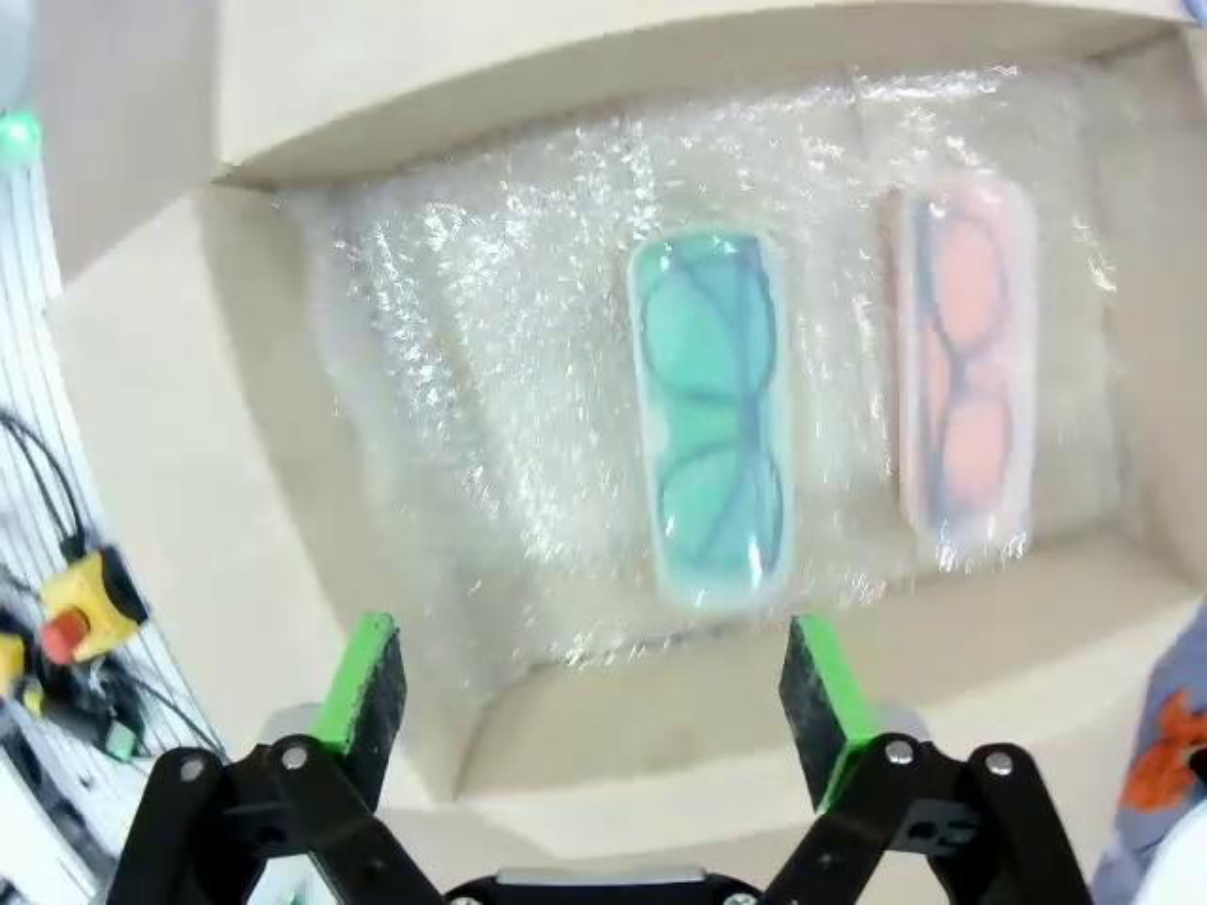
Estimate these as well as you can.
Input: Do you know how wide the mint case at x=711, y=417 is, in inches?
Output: Looks like 2.1 in.
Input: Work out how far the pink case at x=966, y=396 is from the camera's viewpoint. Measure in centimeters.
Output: Around 25.6 cm.
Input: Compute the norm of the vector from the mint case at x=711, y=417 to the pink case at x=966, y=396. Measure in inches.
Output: approx 4.3 in
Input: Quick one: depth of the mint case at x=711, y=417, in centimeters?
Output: Around 25.8 cm.
